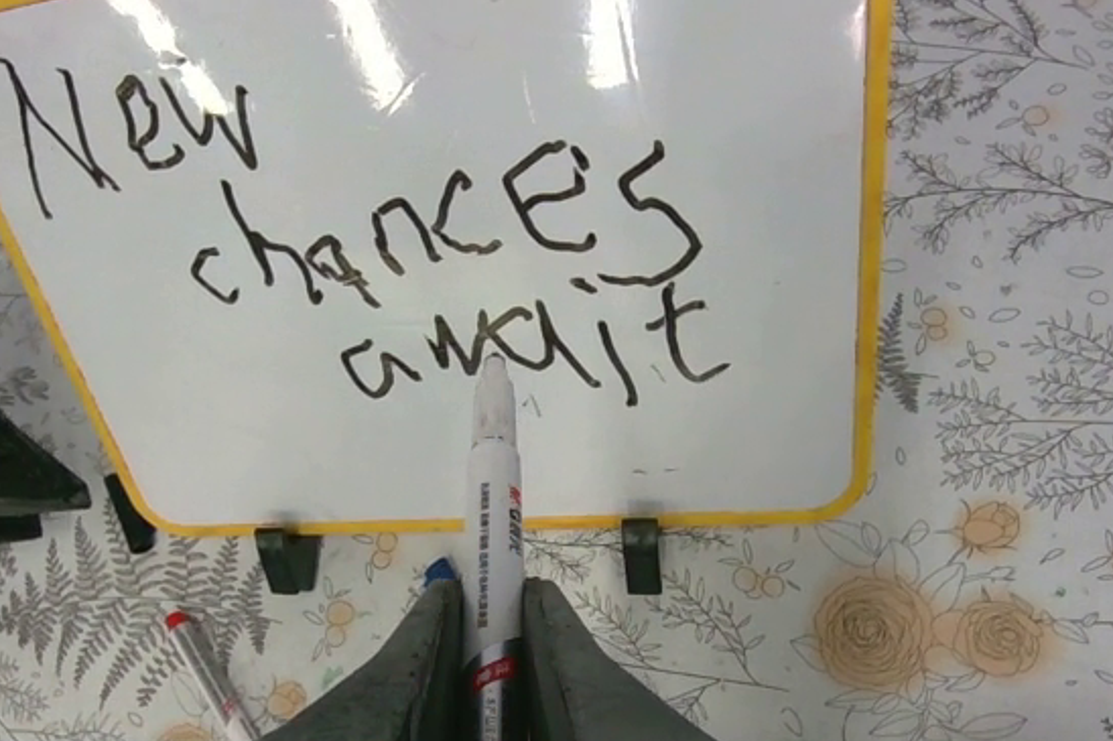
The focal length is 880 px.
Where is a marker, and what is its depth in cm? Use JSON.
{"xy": [200, 654], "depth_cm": 39.0}
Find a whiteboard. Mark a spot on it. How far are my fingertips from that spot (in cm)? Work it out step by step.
Where the fingertips would meet: at (493, 601), depth ≈ 14.9 cm
Whiteboard: at (330, 193), depth ≈ 28.4 cm
Forward = object depth − fingertip depth = 28.4 − 14.9 = 13.5 cm
Right of the fingertips ≈ -5.4 cm
Down from the fingertips ≈ -11.5 cm
Total distance = √(forward² + right² + down²) = √(13.5² + (-5.4)² + (-11.5)²) = 18.5 cm
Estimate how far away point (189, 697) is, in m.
0.392
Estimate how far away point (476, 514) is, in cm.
15.0
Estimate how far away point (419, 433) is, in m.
0.331
